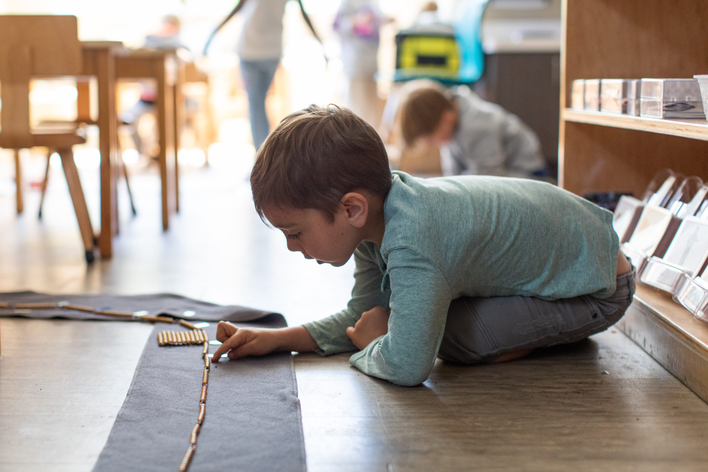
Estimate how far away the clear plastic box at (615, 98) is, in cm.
155.7
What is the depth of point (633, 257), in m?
1.529
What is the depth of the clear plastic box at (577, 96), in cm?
178.0
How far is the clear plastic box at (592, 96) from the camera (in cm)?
168.8
